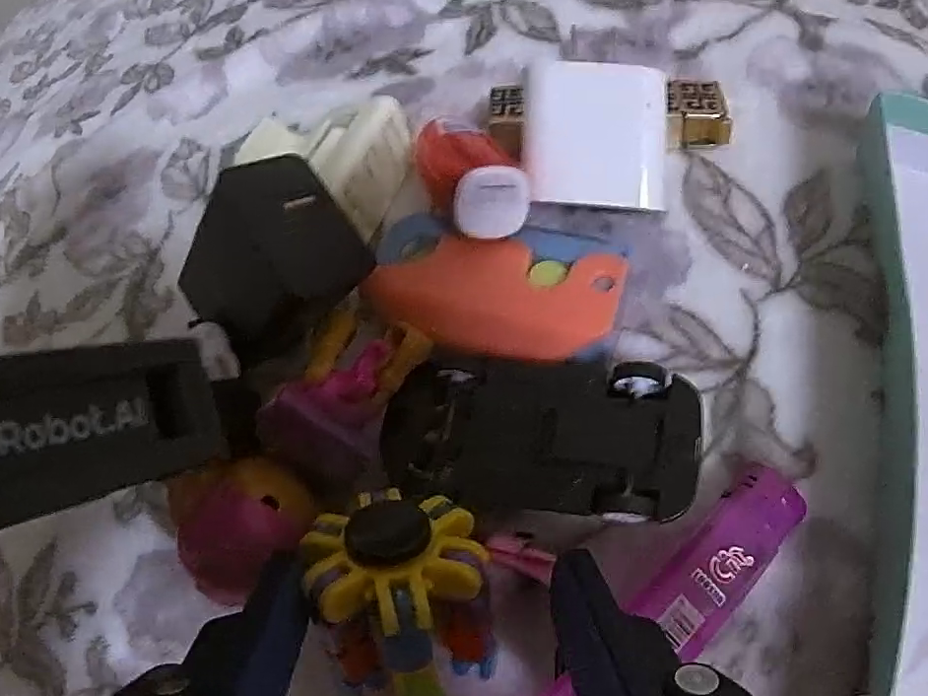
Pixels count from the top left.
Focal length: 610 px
Does the black toy car at (569, 438) stretch wider than 2 in? (yes/no) Answer: No
longest dimension the black toy car at (569, 438) Answer: 2.9 in
How far into the scene is the purple lighter, counting from the camera? Answer: 4.6 in
Kindly provide the distance between the floral blanket at (38, 219) and the black toy car at (569, 438). Answer: 11.5 in
